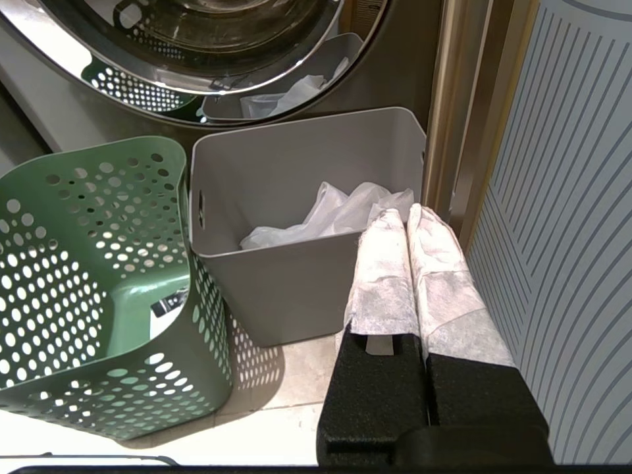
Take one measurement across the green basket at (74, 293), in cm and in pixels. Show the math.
True span ~ 42.3 cm
Edges: (47, 155), (102, 435)
Span in pixels = sqrt((102 - 47)**2 + (435 - 155)**2) = 285 px
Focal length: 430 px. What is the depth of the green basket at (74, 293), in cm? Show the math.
Depth = focal length * true span / span in pixels = 430 * 42.3 / 285 = 63.8 cm
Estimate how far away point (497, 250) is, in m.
0.39
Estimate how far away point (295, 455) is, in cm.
65.0
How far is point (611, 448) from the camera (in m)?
0.25
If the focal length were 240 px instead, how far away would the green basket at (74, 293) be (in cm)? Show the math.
Depth = focal length * true span / span in pixels = 240 * 42.3 / 285 = 35.6 cm
